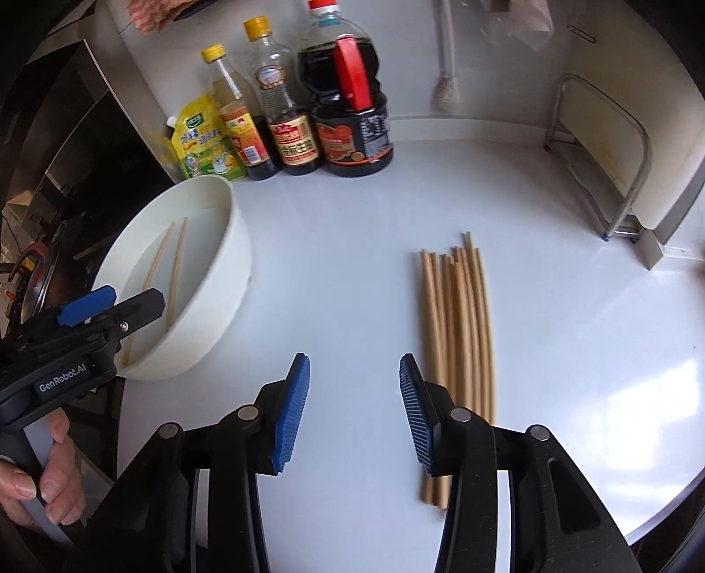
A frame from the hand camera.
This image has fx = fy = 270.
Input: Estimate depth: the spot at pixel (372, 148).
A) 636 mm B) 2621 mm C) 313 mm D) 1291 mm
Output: C)
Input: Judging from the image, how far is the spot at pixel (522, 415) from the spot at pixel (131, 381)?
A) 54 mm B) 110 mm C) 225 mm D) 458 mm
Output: D)
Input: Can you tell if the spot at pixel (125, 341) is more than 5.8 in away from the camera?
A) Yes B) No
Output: A)
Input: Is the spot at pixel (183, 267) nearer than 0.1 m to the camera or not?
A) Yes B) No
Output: B)
